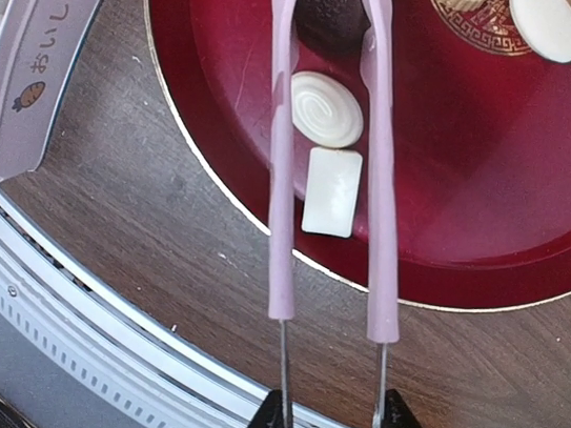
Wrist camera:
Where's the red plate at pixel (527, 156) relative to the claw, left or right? right
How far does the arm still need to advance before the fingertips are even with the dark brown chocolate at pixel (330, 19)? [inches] 2.9 in
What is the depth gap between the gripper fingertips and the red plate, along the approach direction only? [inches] 3.5 in
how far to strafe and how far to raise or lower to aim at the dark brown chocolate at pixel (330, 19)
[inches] 0.0 in left, 4.1 in up
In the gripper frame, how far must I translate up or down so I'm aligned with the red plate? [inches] 2.0 in up
